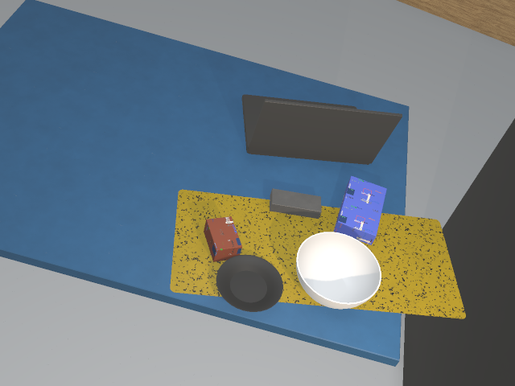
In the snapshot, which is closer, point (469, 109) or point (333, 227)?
point (333, 227)

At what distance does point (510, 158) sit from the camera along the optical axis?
1.86 meters

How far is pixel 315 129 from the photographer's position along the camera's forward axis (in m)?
1.57

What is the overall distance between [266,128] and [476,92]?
7.903ft

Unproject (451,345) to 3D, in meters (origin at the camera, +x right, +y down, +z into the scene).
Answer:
(0.584, 0.458, 1.902)

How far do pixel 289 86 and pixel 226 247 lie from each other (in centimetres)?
68.8

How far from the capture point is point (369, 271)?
1411 millimetres

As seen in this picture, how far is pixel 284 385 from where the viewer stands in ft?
7.08

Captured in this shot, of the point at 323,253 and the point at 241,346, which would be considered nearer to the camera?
the point at 323,253

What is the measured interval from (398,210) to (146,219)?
25.28 inches

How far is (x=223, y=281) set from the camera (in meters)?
1.36

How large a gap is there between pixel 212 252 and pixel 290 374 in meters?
0.96

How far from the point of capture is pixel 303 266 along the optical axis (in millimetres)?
1412

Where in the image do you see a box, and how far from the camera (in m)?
[295,203], 1.531 m

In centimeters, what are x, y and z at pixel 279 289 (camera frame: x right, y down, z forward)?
(4.8, 20.8, 136.7)

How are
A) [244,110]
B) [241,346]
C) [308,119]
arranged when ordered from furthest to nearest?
[241,346], [244,110], [308,119]

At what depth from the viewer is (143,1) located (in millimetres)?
3550

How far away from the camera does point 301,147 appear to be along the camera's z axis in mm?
1638
